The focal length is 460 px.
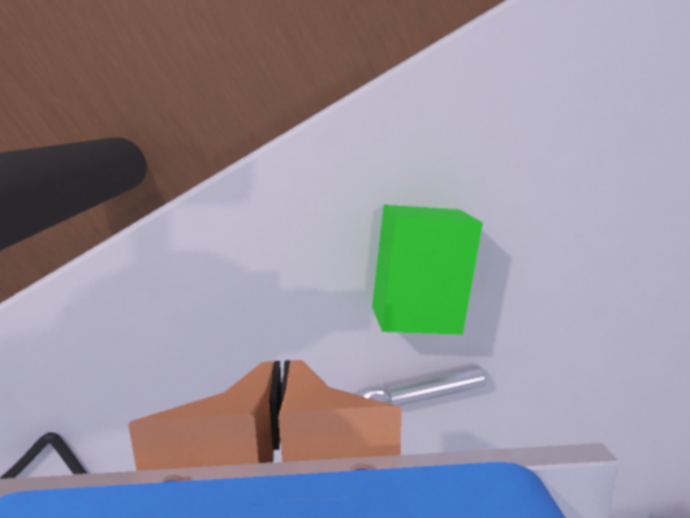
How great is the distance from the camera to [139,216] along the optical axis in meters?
0.808

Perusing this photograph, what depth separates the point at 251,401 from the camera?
0.096 meters

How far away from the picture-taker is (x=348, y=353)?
0.768 ft

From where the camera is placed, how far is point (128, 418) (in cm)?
23.2

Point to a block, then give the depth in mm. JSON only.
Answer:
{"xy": [425, 270], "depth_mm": 195}

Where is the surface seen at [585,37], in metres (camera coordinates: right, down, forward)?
(0.103, -0.095, 0.201)

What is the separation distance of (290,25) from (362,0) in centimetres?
12.2

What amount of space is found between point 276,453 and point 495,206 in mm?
170

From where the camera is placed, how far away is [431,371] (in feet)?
0.796

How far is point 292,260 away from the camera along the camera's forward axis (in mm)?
216

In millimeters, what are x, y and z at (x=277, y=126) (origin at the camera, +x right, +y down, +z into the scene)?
(-116, -225, 788)

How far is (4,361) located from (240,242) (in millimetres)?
127

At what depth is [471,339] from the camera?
0.785 ft

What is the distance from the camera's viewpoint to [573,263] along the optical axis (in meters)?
0.232
